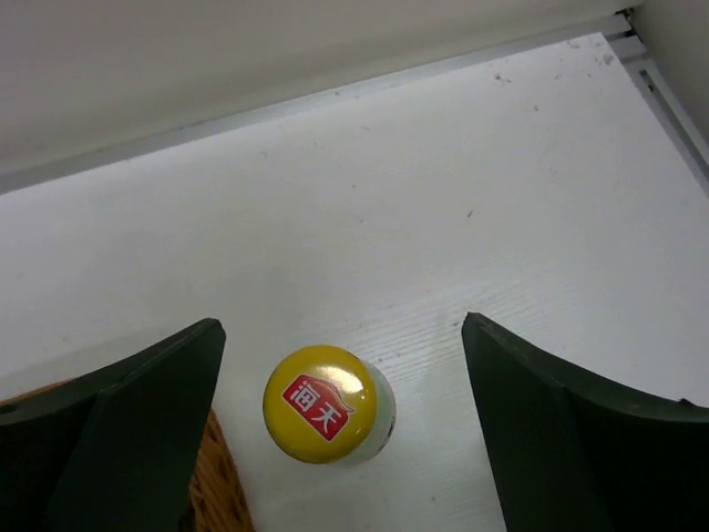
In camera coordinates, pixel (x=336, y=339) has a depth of 0.318 metres.
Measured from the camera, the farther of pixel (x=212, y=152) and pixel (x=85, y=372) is pixel (x=212, y=152).
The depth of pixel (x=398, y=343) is 0.316 metres.
